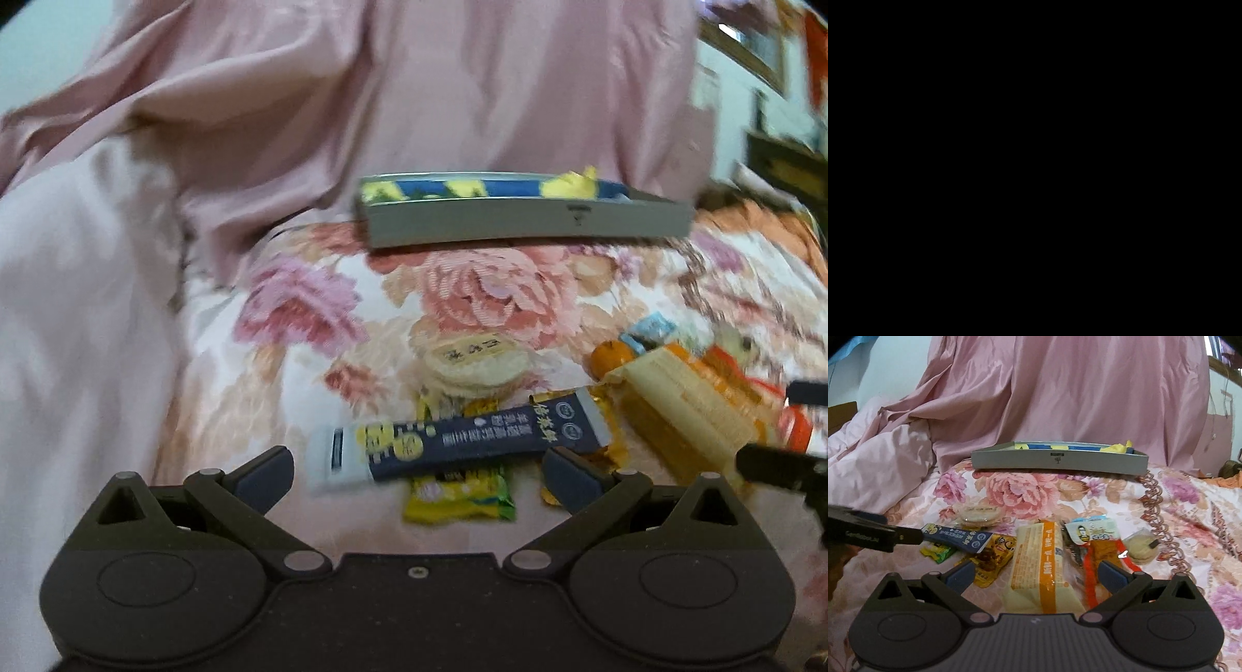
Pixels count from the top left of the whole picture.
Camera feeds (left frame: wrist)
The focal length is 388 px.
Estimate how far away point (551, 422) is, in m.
0.21
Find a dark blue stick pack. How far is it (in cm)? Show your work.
Position in the image: (461, 439)
Opposite edges: (453, 417), (461, 470)
Size in pixels = √((461 - 453)² + (470 - 417)²) = 54 px
Physical size ≈ 3.0 cm
Distance from the camera = focal length × physical size / size in pixels = 388 × 3.0 / 54 = 21.6 cm
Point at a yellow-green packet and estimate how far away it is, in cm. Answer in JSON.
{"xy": [456, 496], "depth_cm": 19.2}
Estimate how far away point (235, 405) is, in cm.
25.3
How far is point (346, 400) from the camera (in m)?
0.25
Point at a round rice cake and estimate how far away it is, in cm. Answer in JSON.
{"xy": [473, 362], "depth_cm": 25.1}
